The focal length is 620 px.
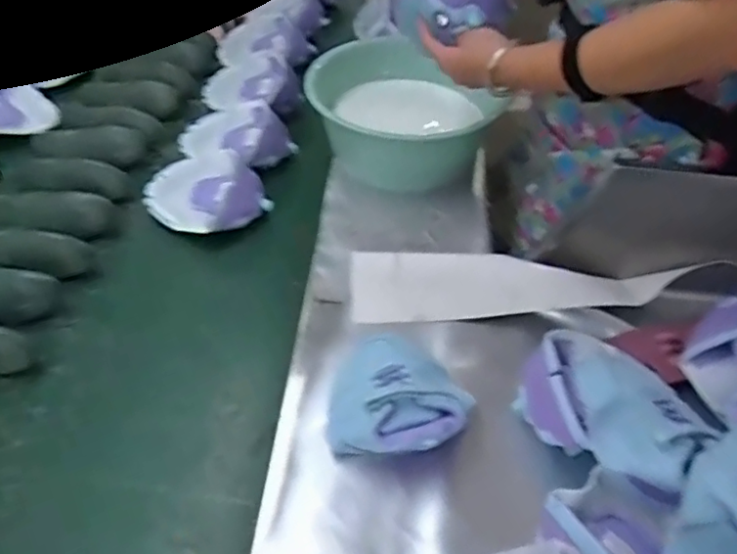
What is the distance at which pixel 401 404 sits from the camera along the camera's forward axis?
61.6 cm

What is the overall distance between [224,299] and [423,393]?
34.3 cm

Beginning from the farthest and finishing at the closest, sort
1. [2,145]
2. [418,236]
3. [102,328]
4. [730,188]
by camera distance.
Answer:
[2,145] → [418,236] → [102,328] → [730,188]

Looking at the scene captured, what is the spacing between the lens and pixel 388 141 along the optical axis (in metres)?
0.889

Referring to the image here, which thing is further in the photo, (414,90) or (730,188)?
(414,90)

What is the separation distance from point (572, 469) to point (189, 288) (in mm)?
538

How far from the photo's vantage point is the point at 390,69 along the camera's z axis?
3.390ft

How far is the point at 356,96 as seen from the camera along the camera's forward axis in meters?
1.041

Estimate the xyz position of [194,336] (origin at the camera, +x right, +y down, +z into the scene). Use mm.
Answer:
(-225, 76, 802)

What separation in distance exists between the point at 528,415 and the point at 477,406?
0.185ft

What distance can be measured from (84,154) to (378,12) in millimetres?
679

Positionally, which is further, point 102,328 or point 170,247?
point 170,247

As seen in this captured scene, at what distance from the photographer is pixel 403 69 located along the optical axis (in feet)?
3.378

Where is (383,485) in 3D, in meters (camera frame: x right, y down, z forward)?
(0.015, 0.208, 0.621)

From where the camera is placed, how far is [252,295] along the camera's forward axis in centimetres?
84.3

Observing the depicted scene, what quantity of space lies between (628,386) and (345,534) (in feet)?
1.015

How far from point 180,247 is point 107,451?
32.8cm

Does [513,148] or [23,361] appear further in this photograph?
[513,148]

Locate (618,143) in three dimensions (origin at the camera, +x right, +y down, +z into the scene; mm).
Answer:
(294, -157, 732)

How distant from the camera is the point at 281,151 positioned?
102.9cm

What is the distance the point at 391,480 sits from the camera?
62.2 centimetres

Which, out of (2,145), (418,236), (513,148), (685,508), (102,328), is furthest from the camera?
(513,148)

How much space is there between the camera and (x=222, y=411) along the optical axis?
0.719 meters
